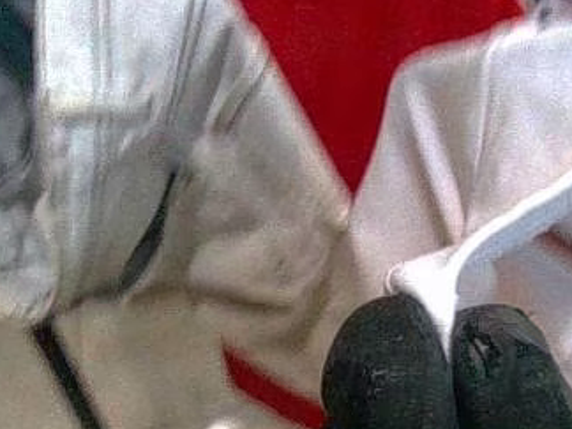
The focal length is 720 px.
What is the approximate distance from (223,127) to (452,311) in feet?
1.225

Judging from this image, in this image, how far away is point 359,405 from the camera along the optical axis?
0.220ft

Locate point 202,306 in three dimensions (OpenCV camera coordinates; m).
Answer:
(-0.070, 0.079, 0.631)

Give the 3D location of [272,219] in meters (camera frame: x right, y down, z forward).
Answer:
(-0.008, 0.004, 0.488)

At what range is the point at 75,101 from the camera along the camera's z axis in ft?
1.361

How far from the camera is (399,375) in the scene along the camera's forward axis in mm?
68

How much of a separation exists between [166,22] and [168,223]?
16.7 cm

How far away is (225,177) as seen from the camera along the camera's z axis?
0.479m

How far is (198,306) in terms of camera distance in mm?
635

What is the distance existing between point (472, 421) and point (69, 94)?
37.9cm

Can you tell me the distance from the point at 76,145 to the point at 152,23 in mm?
79

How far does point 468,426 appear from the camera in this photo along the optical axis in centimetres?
6.8

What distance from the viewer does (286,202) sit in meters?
0.468

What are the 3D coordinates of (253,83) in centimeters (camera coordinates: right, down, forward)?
(-1.7, -7.3, 42.3)

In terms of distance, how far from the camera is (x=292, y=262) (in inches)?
19.88

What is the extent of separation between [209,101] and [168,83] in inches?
1.03

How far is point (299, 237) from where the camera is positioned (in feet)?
1.594

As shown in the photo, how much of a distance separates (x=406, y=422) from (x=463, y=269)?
1.45 inches
